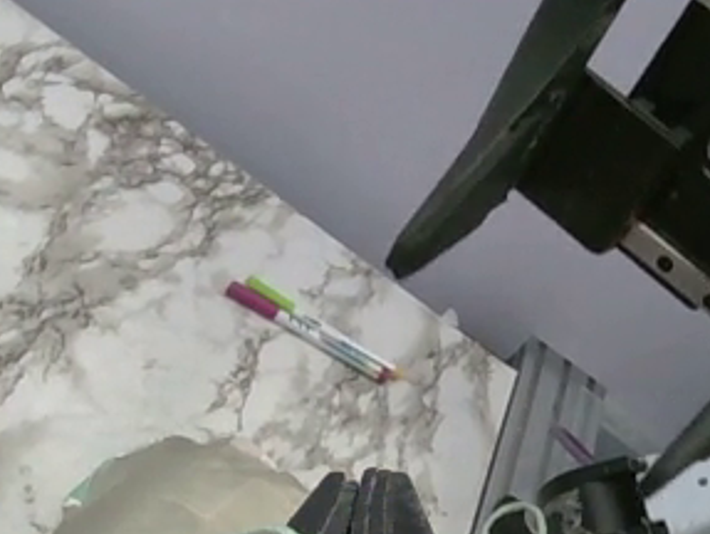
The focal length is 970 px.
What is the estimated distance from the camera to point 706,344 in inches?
33.47

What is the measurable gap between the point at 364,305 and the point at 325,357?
85 mm

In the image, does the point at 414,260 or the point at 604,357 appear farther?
the point at 604,357

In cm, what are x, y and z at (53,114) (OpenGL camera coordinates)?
(-22.9, 11.4, -76.7)

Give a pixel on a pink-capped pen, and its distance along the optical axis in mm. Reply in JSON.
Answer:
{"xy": [258, 302], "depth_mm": 736}

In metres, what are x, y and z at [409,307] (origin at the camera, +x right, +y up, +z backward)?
(0.048, -0.037, -0.844)

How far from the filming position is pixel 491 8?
76.3 cm

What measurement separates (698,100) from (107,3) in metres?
0.668

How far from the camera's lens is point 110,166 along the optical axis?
76.1cm

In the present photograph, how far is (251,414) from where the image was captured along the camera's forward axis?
66.4cm

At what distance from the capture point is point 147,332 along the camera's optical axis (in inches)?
26.15

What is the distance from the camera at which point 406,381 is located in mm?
774

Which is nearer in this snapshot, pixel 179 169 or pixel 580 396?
pixel 179 169

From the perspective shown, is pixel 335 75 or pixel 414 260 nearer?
pixel 414 260

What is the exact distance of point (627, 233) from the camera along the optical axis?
1.055ft

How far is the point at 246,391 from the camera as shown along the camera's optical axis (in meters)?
0.676

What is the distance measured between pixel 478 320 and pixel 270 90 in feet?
0.914

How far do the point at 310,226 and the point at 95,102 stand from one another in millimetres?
200
